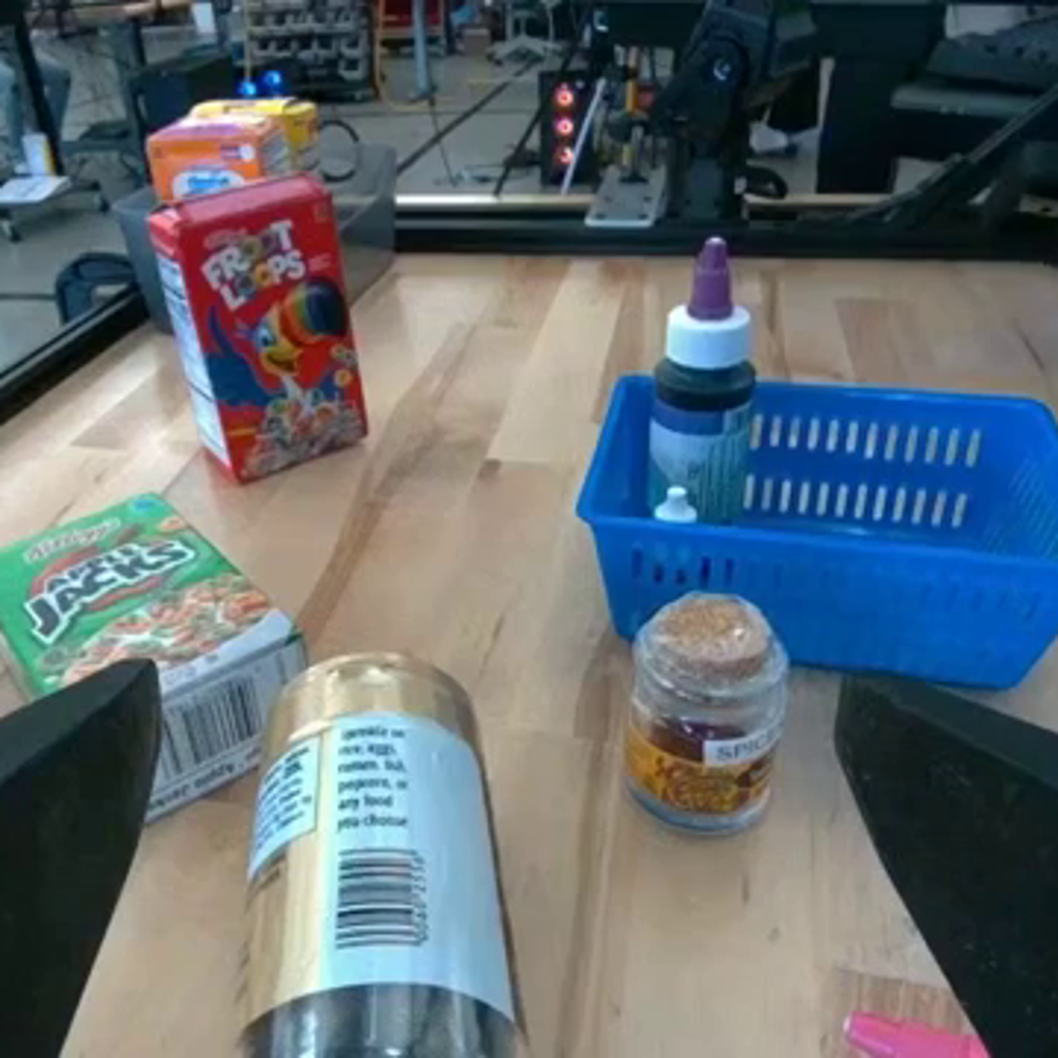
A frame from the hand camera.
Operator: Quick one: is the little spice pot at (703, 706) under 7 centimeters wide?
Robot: yep
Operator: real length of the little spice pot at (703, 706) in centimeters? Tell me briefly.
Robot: 7.4 centimeters, roughly.
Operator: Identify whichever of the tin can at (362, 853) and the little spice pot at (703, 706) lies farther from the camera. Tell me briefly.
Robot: The little spice pot.
